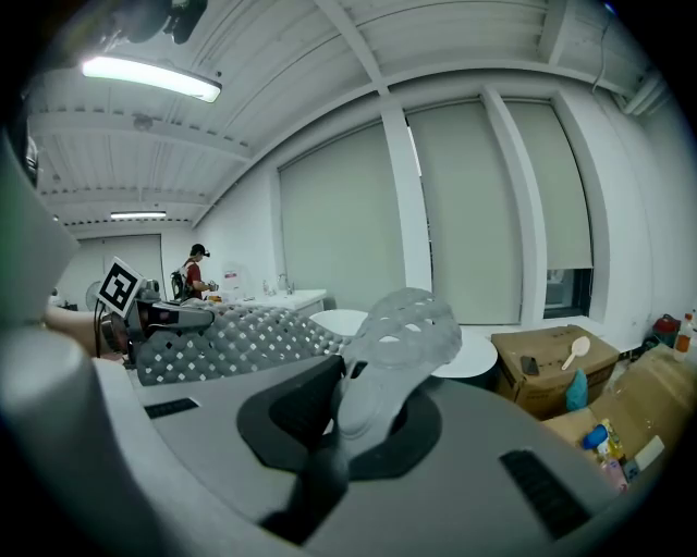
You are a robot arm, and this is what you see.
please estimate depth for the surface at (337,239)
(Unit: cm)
173 centimeters

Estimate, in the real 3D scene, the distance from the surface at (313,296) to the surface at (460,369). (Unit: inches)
51 inches

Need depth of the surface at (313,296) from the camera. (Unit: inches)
61 inches

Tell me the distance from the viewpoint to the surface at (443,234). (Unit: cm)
126 centimeters

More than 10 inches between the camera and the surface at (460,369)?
Yes

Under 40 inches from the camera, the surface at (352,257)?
No

